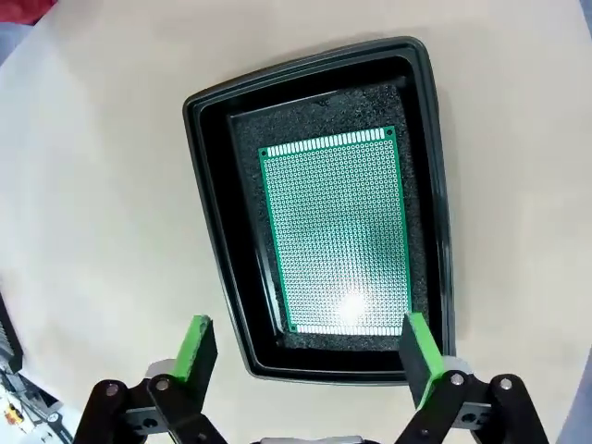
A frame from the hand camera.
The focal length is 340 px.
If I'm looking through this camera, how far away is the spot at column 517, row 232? 16.2 cm
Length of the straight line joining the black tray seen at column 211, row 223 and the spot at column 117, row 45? 18.6 cm
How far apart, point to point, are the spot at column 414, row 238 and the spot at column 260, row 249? 9.5 cm
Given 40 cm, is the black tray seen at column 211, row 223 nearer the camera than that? Yes
